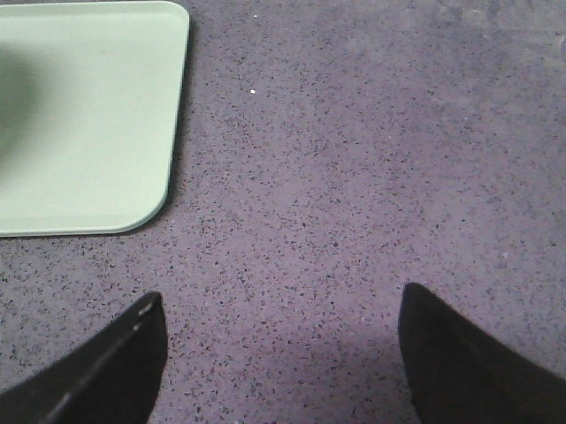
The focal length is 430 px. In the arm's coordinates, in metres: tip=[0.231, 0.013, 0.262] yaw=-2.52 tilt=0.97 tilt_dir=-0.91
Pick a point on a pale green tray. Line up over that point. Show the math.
Pale green tray: pixel (91, 71)
Going straight down, the gripper lands at: (310, 418)
Error right in the picture: about -0.185 m
Error up in the picture: about 0.288 m
Picture right, in the arm's axes = (cos(yaw), sin(yaw)) = (cos(-2.52), sin(-2.52)) = (-0.813, -0.582)
Picture up, in the arm's axes = (-sin(yaw), cos(yaw)) = (0.582, -0.813)
Move = error right * picture right + error up * picture up = -0.185 * (-0.813, -0.582) + 0.288 * (0.582, -0.813) = (0.318, -0.126) m
New position = tip + move = (0.231, 0.013) + (0.318, -0.126) = (0.549, -0.113) m
Distance to move = sqrt(0.318^2 + (-0.126)^2) = 0.342 m
Already lined up (within 0.02 m)? 0.342 >= 0.02, so no
